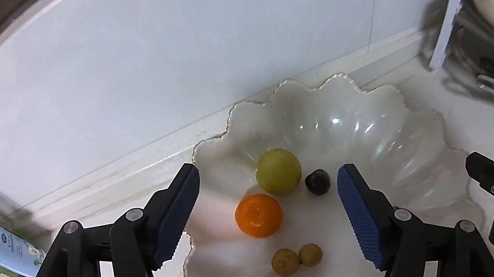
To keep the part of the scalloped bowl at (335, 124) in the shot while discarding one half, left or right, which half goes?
Left

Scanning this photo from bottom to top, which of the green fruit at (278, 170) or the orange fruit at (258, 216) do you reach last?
The green fruit

